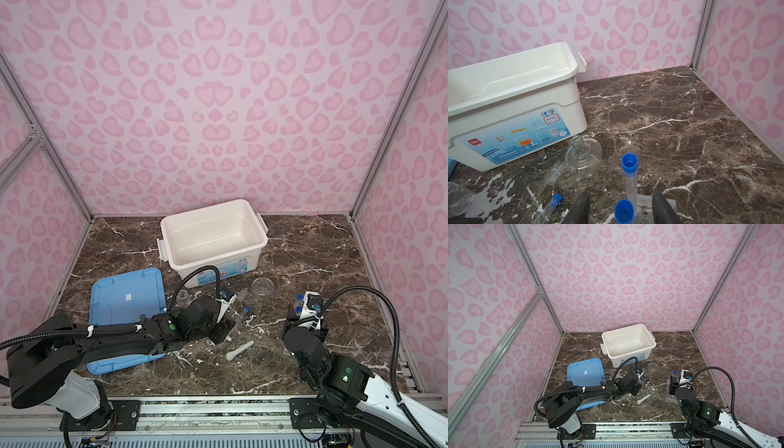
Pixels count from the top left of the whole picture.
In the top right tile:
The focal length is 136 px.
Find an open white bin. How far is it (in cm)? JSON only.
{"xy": [511, 100], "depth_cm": 24.5}
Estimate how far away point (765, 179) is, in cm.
25.0
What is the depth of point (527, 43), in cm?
51.7
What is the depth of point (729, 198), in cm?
23.7
